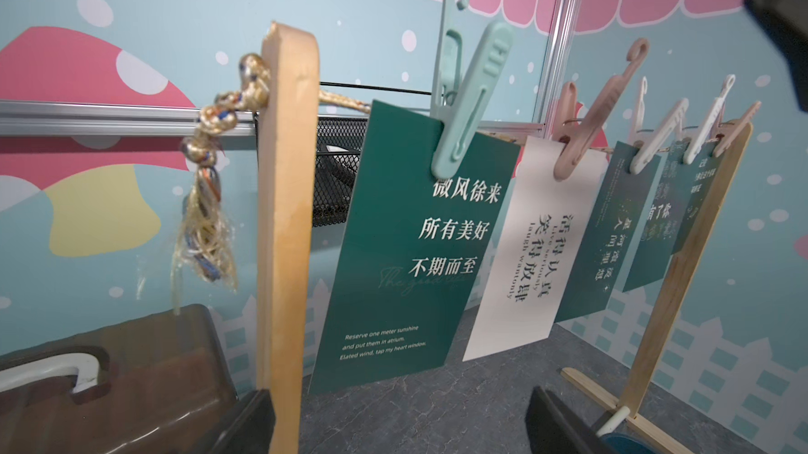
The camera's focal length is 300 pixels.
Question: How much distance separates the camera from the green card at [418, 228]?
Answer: about 14.8cm

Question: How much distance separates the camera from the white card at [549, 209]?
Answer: about 19.7cm

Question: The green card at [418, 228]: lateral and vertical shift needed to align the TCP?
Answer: right by 1.0cm, then up by 2.4cm

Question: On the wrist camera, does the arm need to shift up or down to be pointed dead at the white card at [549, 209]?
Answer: up

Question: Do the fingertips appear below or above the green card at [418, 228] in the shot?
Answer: below

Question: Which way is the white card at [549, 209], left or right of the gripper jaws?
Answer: right

